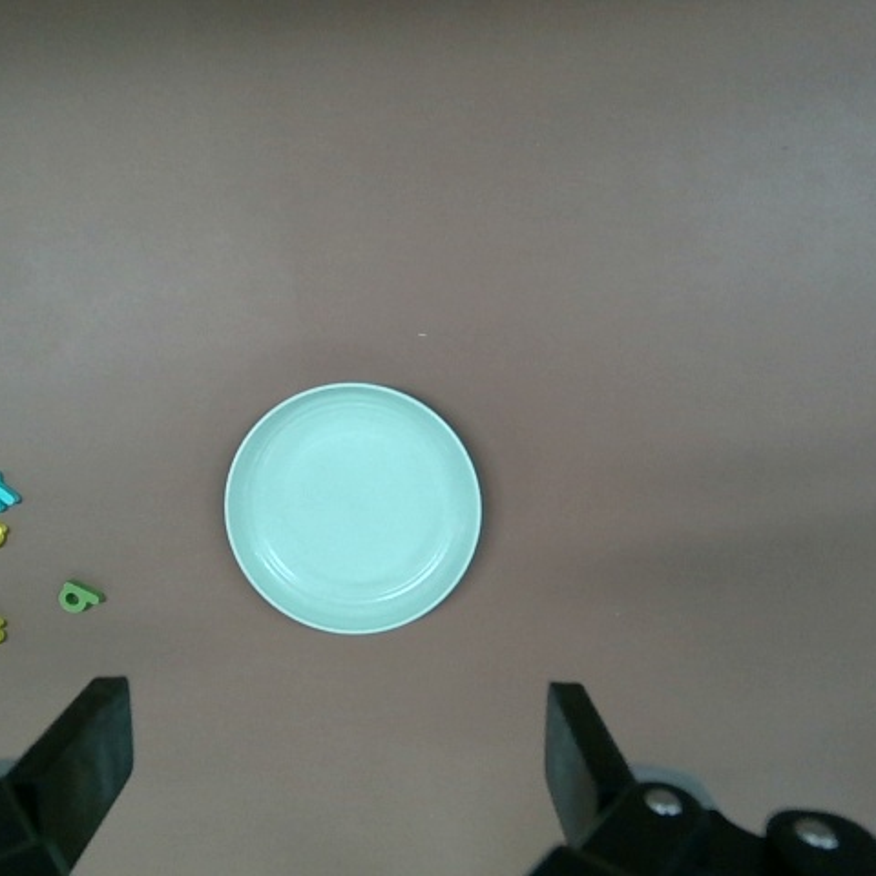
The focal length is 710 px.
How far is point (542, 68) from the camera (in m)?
0.516
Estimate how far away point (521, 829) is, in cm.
60.3
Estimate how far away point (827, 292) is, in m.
0.526
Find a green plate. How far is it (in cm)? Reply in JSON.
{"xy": [351, 506], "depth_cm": 56.7}
